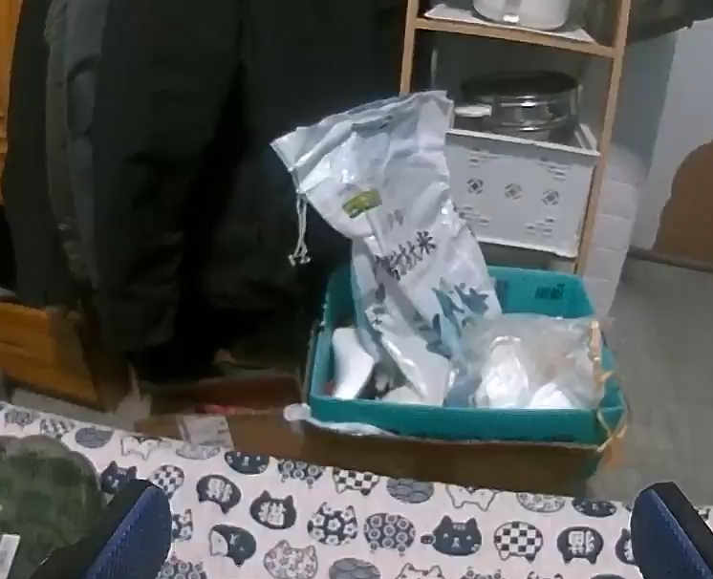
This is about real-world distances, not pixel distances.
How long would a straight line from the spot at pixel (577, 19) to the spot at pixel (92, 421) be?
About 1.108 metres.
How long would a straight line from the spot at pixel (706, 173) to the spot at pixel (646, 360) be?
About 0.649 metres.
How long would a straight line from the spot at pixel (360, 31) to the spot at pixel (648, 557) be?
About 0.763 metres.
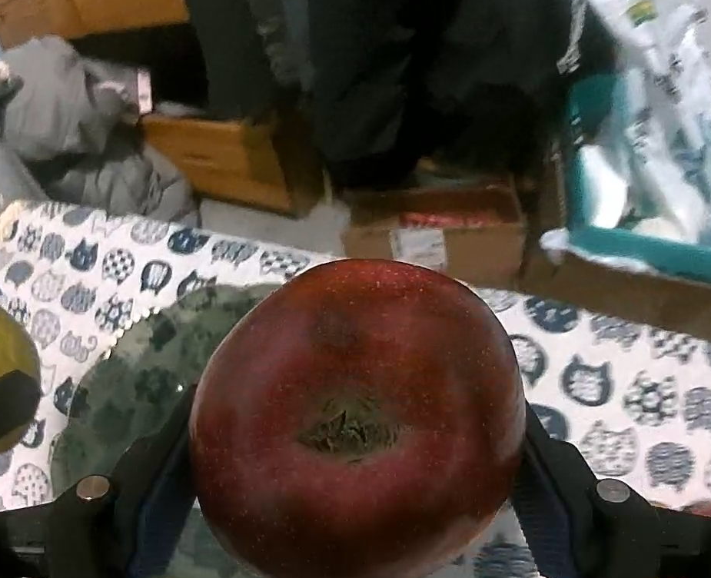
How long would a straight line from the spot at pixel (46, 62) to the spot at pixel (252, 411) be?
About 0.854 metres.
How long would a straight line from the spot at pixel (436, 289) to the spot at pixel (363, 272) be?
About 0.014 metres.
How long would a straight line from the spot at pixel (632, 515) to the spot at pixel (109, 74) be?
About 1.017 metres.
